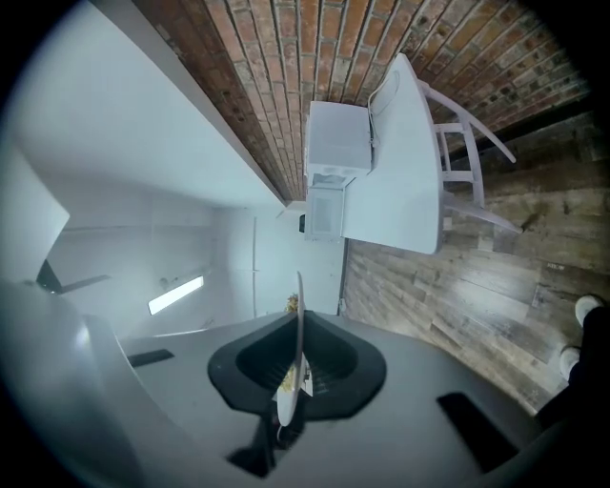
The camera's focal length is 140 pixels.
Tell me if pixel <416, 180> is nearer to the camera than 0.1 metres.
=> nope
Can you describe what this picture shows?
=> A sideways fisheye view from a gripper shows a room with a brick wall, a white table with a white boxy appliance on it, a wood-plank floor and part of a person at the edge.
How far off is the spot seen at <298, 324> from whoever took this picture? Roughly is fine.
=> 0.10 metres
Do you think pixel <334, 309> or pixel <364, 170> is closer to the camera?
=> pixel <364, 170>
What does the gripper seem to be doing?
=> Holding a thin, pale object
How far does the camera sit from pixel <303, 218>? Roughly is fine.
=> 2.64 metres
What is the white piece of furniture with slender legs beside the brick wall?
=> A white table
